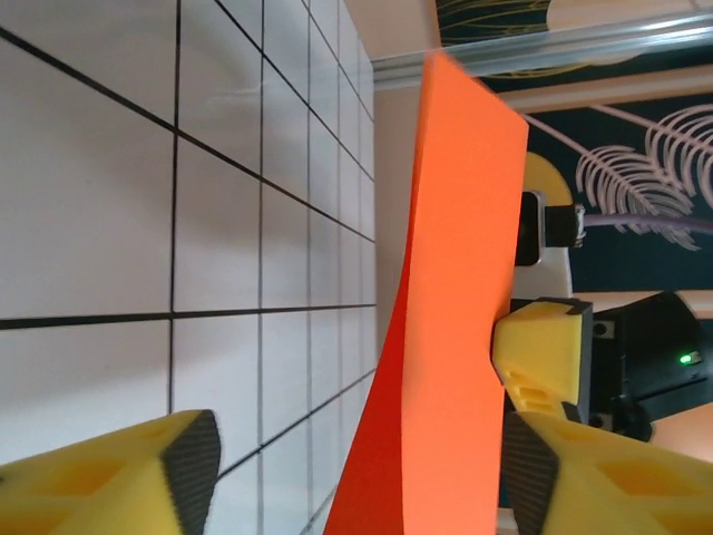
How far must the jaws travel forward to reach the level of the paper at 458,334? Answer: Around 5.6 centimetres to go.
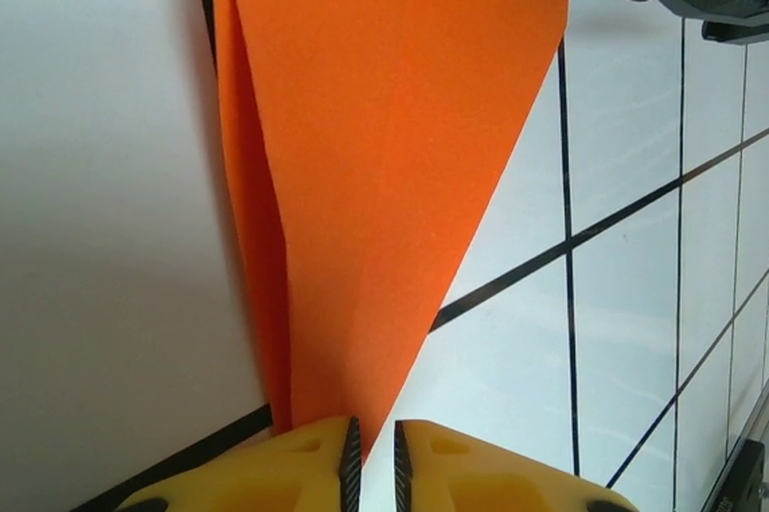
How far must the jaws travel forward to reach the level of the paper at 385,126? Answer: Around 2.7 centimetres to go.
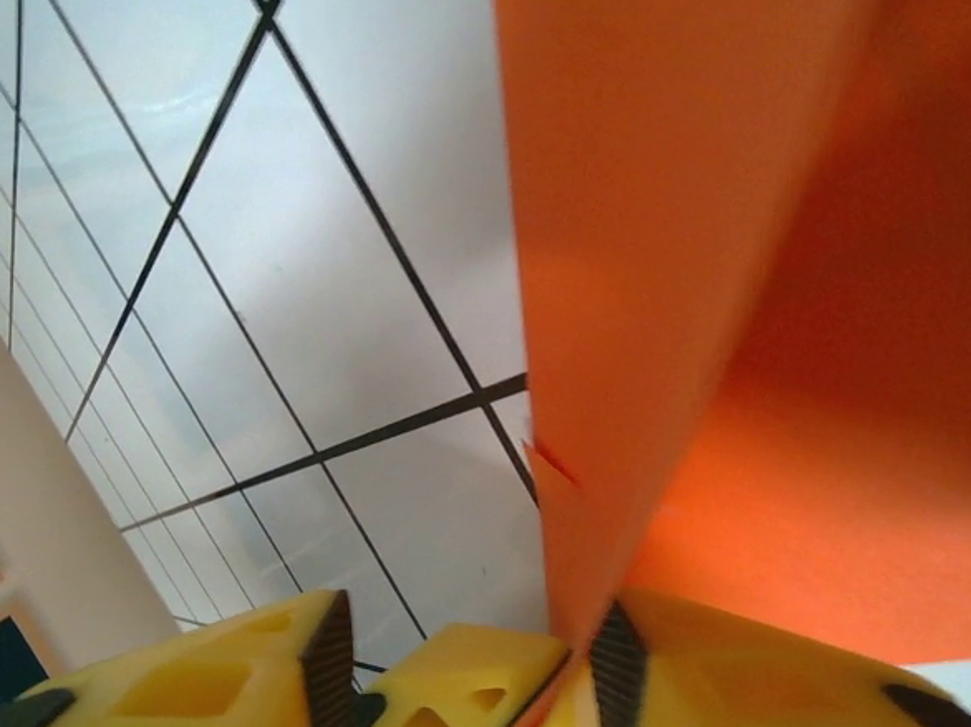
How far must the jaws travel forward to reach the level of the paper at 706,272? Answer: Around 2.8 centimetres to go.
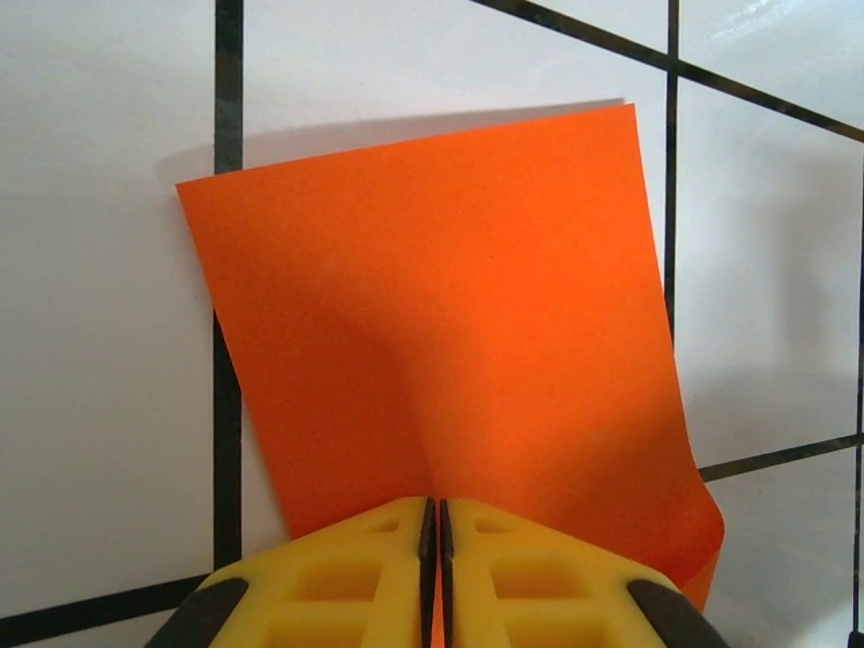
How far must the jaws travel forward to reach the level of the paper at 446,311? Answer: Around 1.8 centimetres to go.
